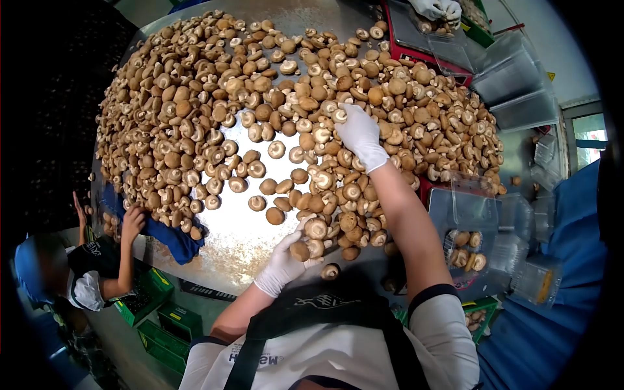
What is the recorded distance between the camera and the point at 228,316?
1.117 feet

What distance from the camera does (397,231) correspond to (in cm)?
31.4

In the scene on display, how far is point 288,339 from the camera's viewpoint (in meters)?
0.23

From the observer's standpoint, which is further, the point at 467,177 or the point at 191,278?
the point at 191,278

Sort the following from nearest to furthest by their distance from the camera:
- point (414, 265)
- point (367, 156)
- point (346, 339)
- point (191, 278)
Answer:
point (346, 339) → point (414, 265) → point (367, 156) → point (191, 278)

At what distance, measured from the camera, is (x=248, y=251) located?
0.51m

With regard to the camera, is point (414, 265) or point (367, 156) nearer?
point (414, 265)

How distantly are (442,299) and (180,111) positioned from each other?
0.62 m

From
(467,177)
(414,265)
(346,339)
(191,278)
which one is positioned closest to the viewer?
(346,339)

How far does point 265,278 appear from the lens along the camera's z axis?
0.38m

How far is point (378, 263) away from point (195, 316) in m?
1.67

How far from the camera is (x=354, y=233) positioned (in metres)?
0.45

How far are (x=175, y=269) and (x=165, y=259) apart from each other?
5.0 cm

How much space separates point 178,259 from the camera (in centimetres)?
45.4

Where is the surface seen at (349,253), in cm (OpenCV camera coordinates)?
(9.8, 14.3, 46.7)

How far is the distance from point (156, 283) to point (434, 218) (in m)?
2.08

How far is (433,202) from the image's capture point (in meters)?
0.39

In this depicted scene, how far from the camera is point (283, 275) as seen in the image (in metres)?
0.38

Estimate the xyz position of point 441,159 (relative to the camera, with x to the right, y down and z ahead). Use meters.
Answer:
(0.323, -0.087, 0.402)

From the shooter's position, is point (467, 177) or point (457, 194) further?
point (467, 177)

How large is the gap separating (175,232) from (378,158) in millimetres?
550

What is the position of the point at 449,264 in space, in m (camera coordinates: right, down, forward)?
(0.307, 0.151, 0.339)

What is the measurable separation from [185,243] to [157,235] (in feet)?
0.32
